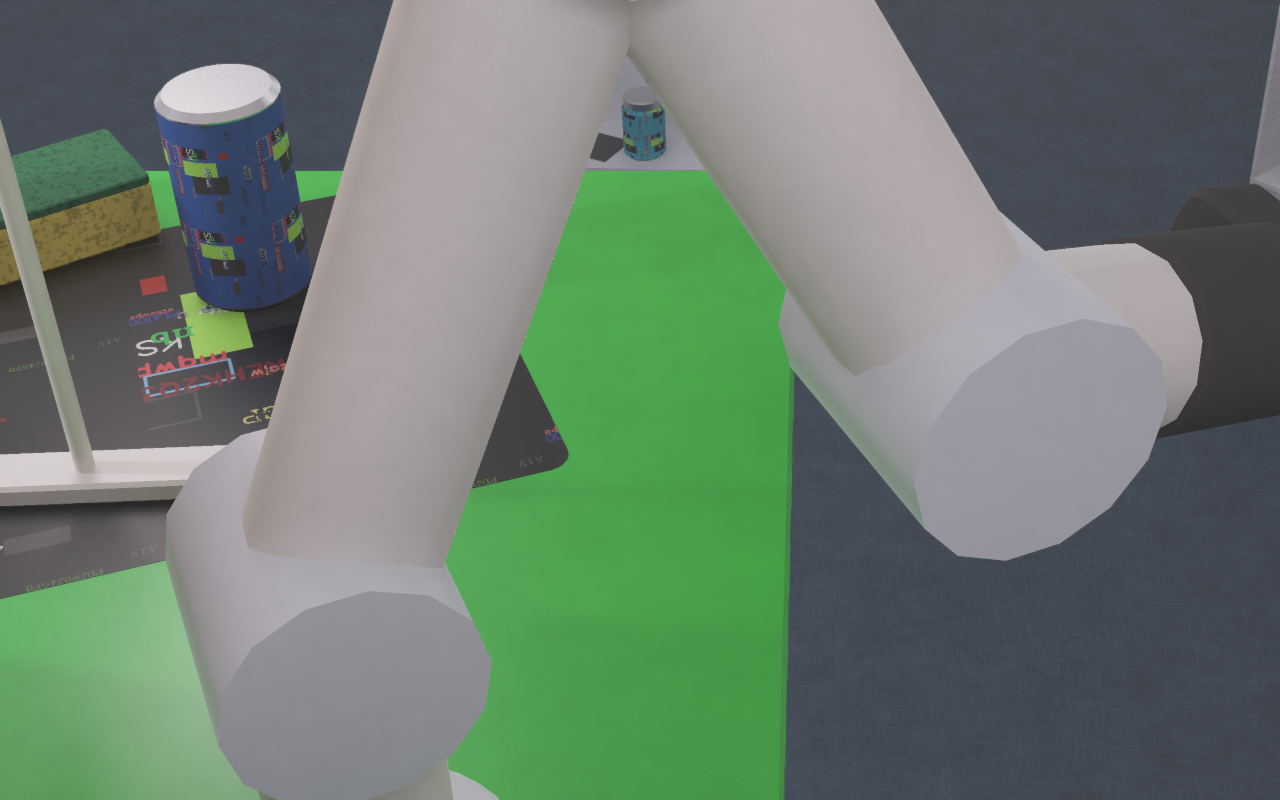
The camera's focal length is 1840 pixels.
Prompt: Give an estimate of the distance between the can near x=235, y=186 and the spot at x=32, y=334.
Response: 14.8 centimetres

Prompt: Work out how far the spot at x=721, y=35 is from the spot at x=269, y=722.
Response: 23.6 centimetres

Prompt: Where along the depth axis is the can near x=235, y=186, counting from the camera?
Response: 96.8 centimetres

